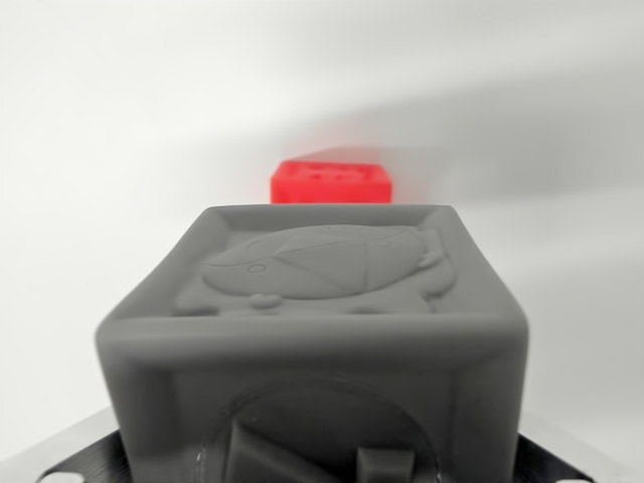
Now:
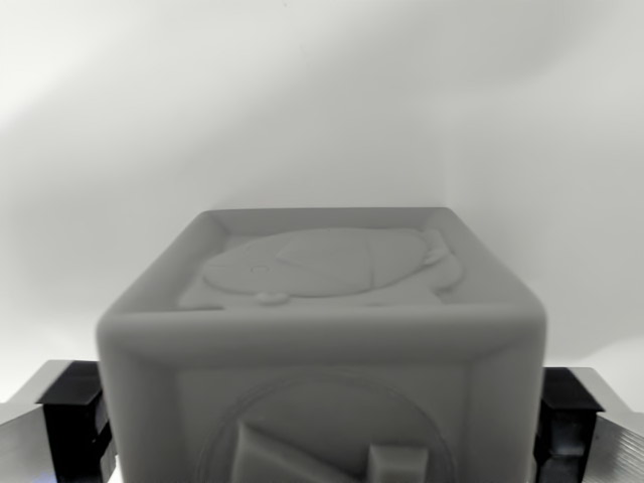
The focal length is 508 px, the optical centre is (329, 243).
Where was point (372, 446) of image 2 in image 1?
moved
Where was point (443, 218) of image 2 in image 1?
moved
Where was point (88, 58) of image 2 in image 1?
out of view
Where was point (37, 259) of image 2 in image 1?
out of view
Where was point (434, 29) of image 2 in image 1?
out of view
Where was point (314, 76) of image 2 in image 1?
out of view
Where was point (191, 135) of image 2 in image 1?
out of view
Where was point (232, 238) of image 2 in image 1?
moved
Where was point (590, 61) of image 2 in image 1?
out of view
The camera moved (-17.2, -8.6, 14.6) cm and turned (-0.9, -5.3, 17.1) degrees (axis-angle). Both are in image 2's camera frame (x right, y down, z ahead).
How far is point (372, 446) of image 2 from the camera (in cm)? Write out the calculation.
Match in image 1: it moved, so can't triangulate
Estimated depth ≈ 7.1 cm
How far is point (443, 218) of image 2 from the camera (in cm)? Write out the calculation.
Match in image 1: it moved, so can't triangulate
Estimated depth ≈ 10.8 cm
